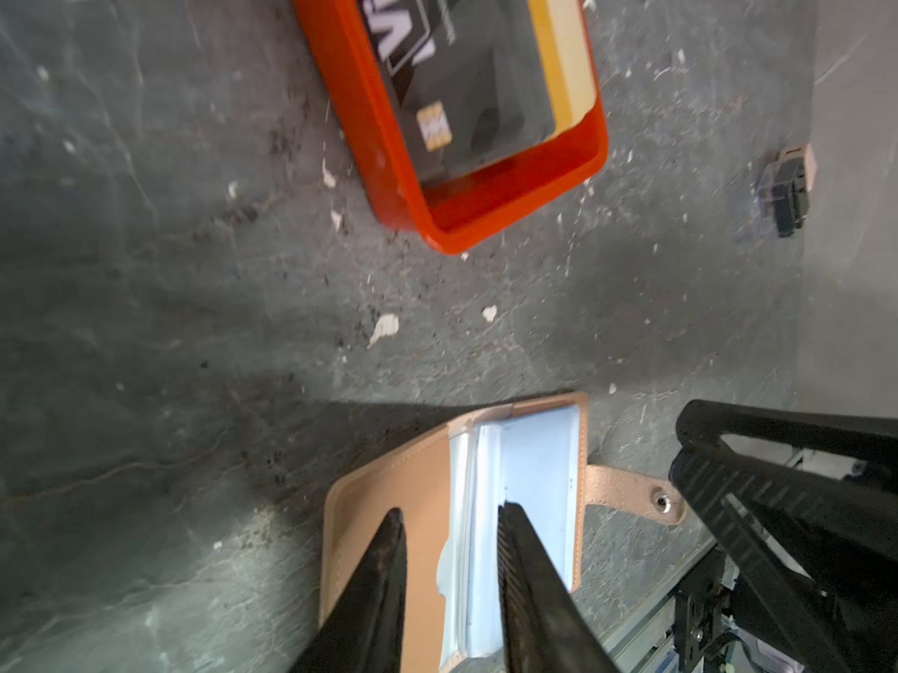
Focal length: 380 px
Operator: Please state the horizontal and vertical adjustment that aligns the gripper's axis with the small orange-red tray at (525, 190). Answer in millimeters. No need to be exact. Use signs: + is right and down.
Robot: 25, -67
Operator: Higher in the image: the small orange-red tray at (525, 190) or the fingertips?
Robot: the small orange-red tray at (525, 190)
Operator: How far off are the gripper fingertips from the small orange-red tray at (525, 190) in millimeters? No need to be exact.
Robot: 100
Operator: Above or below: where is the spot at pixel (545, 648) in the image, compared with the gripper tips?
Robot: below
